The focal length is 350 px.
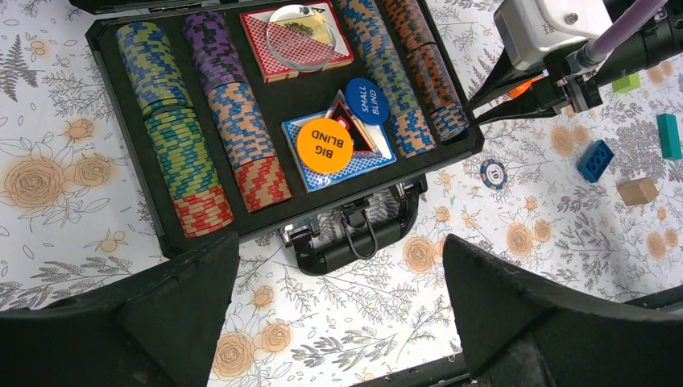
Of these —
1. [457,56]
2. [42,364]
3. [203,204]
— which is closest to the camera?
[42,364]

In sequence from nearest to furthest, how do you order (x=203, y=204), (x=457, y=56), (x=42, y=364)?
(x=42, y=364) < (x=203, y=204) < (x=457, y=56)

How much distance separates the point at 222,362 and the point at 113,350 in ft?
0.886

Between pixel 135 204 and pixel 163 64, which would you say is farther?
pixel 135 204

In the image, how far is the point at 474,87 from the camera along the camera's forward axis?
0.457 m

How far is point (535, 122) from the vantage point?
0.482m

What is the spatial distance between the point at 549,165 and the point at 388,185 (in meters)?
0.285

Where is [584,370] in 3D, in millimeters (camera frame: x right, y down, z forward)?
(43, 31, 61)

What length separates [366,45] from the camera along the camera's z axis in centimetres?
33.8

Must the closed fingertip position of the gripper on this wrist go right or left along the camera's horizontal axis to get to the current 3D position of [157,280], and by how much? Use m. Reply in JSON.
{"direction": "left", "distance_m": 0.046}

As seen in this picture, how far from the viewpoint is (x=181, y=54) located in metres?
0.288

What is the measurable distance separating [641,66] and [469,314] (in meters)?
0.246

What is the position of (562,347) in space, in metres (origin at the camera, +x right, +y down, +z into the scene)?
(0.043, 0.029, 0.066)

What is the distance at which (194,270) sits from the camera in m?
0.105

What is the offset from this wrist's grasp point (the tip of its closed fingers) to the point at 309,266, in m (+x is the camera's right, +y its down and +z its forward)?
(-0.029, 0.046, 0.176)

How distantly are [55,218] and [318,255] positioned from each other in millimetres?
224

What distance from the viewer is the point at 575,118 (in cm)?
51.0

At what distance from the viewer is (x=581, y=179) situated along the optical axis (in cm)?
49.1

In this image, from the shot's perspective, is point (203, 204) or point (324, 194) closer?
point (203, 204)

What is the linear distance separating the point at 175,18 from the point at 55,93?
0.416 ft

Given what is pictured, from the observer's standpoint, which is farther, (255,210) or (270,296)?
(270,296)

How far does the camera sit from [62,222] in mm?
286

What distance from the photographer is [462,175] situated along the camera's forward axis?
0.425m

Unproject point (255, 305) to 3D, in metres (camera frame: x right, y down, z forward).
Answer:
(-0.082, 0.102, 0.323)

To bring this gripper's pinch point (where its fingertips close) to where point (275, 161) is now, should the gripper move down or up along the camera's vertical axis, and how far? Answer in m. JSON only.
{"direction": "up", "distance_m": 0.048}

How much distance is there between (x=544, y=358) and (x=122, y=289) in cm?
9.9

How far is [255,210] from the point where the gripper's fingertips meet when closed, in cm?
14.6
